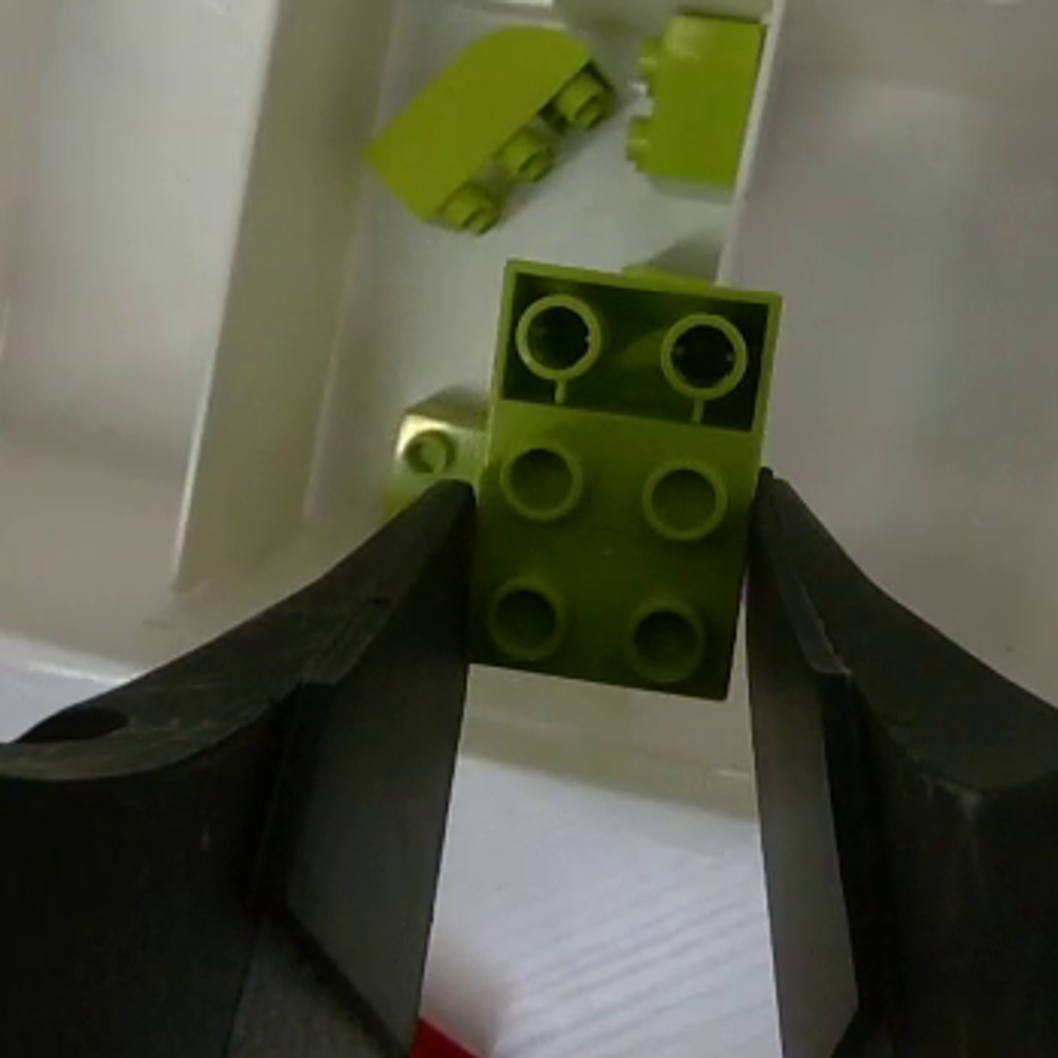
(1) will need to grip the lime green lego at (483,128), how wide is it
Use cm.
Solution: 3.0cm
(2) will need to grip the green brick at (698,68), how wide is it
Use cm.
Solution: 1.8cm
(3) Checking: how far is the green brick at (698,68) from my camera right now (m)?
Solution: 0.227m
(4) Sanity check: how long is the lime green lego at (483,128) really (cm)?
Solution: 4.6cm
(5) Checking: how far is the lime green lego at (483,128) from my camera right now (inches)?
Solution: 9.2in
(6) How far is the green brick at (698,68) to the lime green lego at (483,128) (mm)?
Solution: 43mm
